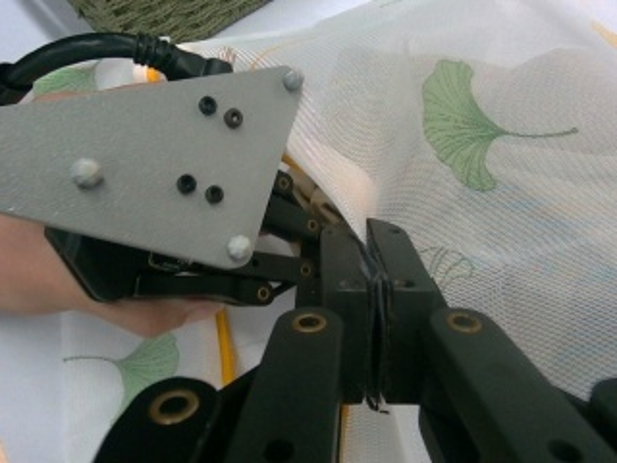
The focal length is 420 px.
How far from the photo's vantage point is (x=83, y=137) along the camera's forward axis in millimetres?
86

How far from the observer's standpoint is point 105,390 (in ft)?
0.670

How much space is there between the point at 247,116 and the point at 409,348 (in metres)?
0.069

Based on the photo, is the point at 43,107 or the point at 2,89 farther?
the point at 2,89

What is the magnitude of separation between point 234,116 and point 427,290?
0.064 m

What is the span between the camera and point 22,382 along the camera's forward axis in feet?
0.700

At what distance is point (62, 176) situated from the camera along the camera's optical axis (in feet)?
0.275

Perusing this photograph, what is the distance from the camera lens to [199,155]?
100 mm

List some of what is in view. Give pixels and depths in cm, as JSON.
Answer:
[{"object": "grey plate", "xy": [112, 157], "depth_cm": 8.9}]

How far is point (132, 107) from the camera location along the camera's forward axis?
0.301 feet

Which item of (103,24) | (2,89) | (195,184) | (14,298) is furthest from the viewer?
(103,24)

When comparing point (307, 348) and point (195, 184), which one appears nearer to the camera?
point (307, 348)

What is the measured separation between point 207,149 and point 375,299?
5.3cm

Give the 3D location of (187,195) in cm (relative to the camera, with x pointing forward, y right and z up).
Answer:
(9.8, -2.8, 0.8)

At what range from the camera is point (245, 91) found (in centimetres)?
10.9

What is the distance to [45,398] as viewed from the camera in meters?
0.209

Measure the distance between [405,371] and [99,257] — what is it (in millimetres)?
104

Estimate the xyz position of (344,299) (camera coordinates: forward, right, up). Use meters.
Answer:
(0.080, 0.007, -0.013)
